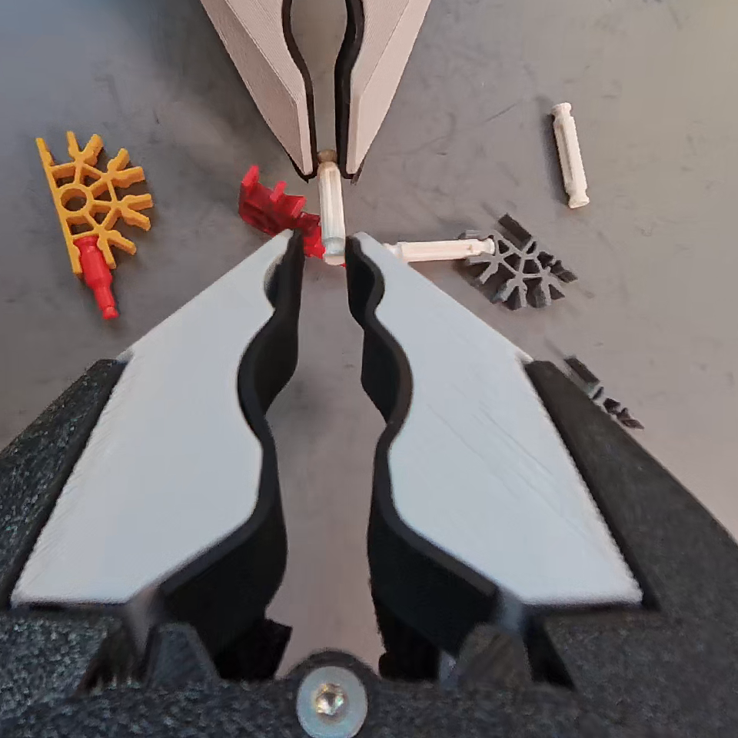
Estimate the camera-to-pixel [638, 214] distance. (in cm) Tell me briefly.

Measured from the camera, pixel [638, 214] is 20.1 cm away.

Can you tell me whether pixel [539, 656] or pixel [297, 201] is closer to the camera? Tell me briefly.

Checking pixel [539, 656] against pixel [297, 201], the one with less depth is pixel [539, 656].

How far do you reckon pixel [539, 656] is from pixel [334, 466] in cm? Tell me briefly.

The straight-line distance between pixel [539, 656] and pixel [334, 466] is 10.6 cm.

